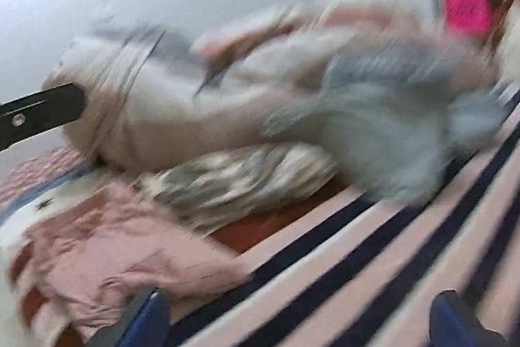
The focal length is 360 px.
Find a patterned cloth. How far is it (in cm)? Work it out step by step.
Pixel: (234, 180)
Endpoints: (166, 208), (327, 156)
Apparent size = √((327 - 166)² + (208 - 156)²) = 169 px
Physical size ≈ 25.3 cm
Distance = focal length × physical size / apparent size = 360 × 25.3 / 169 = 53.9 cm
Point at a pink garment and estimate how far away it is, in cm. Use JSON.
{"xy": [127, 245], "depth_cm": 38.7}
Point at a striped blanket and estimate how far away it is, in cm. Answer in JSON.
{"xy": [364, 322], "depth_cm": 33.3}
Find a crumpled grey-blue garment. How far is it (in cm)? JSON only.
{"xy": [381, 127], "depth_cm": 53.6}
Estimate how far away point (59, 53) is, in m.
1.755
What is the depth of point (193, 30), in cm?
247.5
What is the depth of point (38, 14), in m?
1.570
